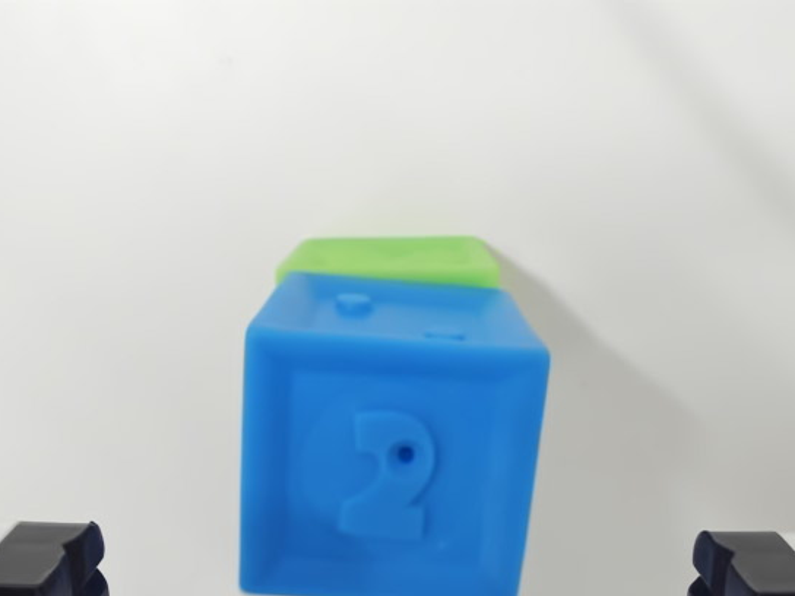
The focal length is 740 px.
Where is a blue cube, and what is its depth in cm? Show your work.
Location: (396, 393)
Endpoints: (244, 430), (537, 450)
Size in the image = sqrt((537 - 244)**2 + (450 - 430)**2) = 294 px
Real size ~ 5.3 cm
Distance = focal length * real size / size in the image = 740 * 5.3 / 294 = 13.3 cm
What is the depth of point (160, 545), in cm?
25.0
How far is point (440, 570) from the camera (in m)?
0.140
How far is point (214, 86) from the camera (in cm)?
20.8
